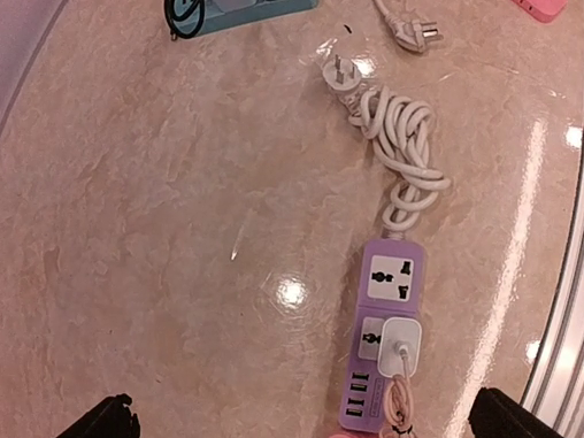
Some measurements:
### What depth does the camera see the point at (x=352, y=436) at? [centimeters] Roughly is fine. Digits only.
29

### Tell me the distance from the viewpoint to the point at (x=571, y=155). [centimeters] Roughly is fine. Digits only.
33

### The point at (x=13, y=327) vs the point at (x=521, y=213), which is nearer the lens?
point at (x=521, y=213)

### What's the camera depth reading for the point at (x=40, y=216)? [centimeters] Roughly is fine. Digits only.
43

